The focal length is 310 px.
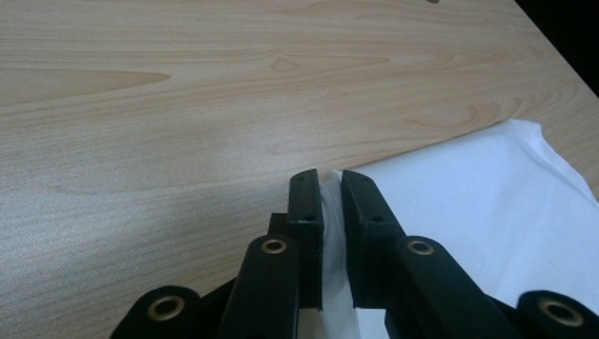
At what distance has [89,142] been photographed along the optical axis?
0.130m

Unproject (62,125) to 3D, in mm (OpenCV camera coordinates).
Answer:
(-99, -19, 129)

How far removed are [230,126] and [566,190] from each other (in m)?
0.241

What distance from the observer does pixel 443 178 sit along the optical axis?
18.9 cm

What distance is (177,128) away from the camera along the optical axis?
0.492ft

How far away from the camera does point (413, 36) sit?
296 millimetres

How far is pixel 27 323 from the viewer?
0.097m

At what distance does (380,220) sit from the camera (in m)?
0.076

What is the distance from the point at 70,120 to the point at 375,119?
171 millimetres

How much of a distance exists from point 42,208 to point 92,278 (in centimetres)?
3.2

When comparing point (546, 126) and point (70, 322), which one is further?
point (546, 126)

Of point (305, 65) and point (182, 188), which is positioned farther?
point (305, 65)

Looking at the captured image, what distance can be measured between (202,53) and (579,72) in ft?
1.946

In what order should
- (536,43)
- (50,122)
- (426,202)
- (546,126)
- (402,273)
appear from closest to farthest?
(402,273), (50,122), (426,202), (546,126), (536,43)

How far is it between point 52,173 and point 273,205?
0.091m

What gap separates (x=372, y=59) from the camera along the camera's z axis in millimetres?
247

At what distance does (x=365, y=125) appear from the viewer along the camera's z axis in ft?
0.676

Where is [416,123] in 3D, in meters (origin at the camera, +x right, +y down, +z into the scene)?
(0.087, -0.034, 0.231)

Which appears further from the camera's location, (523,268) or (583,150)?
(583,150)

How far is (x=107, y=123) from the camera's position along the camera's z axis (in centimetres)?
13.7

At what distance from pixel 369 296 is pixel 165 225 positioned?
8.9cm

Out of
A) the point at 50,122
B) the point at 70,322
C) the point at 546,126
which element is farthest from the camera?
the point at 546,126

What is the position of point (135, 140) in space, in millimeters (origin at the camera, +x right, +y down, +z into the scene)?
(-73, -13, 138)
